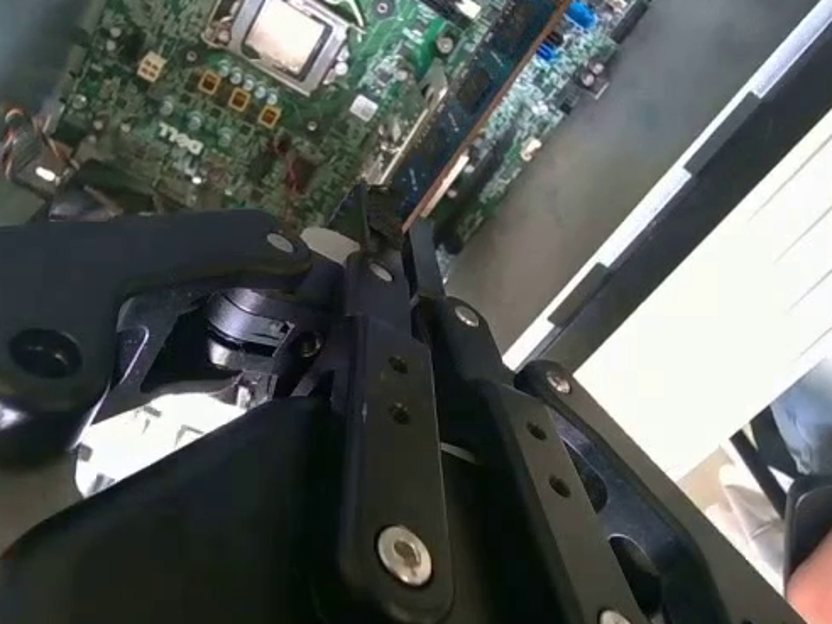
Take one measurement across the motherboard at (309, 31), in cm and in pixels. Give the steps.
Physical span: about 26.9 cm
Edge pixels: (107, 1), (604, 76)
Apparent span = sqrt((604 - 107)^2 + (76 - 1)^2) = 503 px
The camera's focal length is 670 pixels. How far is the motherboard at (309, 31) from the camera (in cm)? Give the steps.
Distance = focal length * physical span / apparent span = 670 * 26.9 / 503 = 35.8 cm
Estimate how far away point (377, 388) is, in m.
0.085
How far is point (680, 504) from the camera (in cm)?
9.6
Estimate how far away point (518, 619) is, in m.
0.069
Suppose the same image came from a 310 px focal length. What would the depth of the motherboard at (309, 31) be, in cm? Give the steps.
Distance = focal length * physical span / apparent span = 310 * 26.9 / 503 = 16.6 cm
